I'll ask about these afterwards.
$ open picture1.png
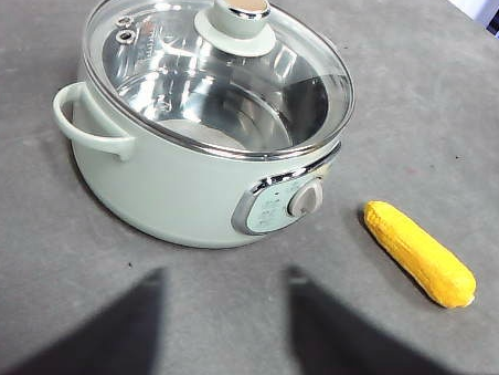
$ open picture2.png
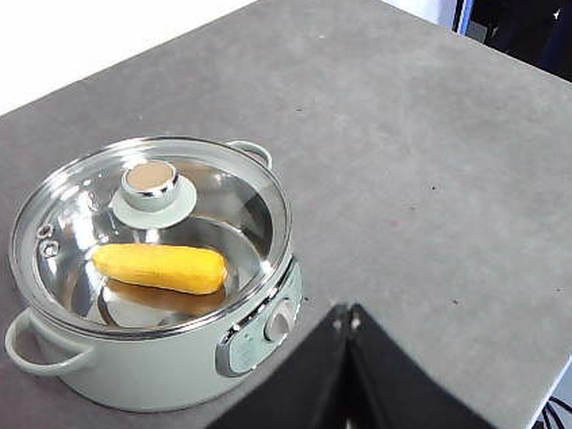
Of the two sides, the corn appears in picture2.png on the left.
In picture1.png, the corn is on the right.
